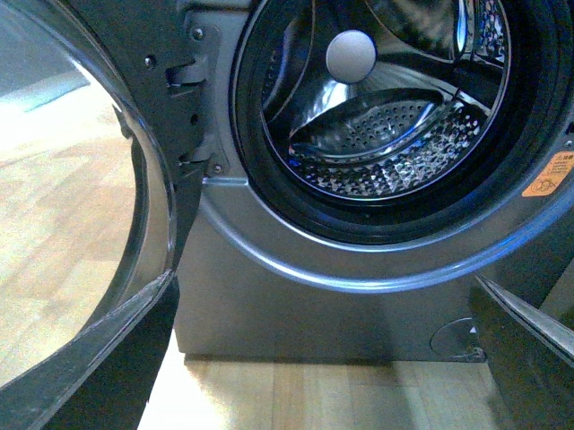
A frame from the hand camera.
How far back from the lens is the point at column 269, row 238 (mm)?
Estimated at 486 mm.
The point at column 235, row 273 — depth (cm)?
Maybe 51.8 cm.
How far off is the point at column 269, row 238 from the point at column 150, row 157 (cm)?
Somewhere around 25.9 cm.
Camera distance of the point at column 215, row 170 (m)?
About 0.426 m.
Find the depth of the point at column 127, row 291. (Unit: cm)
Estimated at 39.2 cm.
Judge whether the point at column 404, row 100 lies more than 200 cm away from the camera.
No
